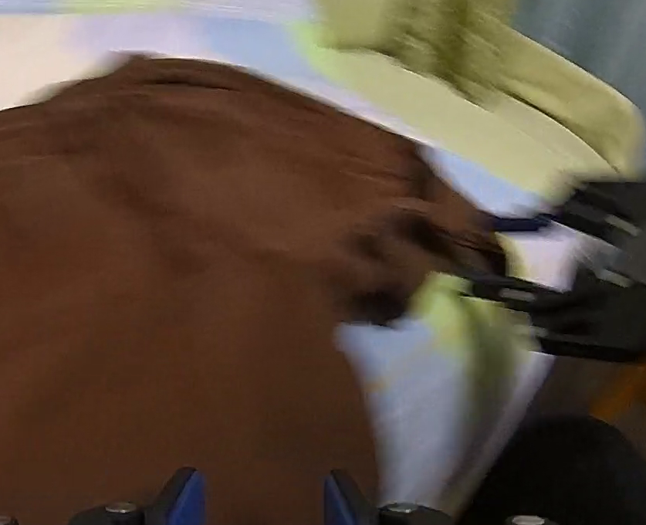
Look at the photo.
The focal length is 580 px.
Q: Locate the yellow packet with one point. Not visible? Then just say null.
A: null
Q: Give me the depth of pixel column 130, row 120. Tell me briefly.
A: 0.384 metres or so.
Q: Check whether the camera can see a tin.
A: Nope.
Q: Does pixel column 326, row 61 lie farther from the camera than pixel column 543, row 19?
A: Nope.
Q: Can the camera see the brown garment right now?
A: Yep.
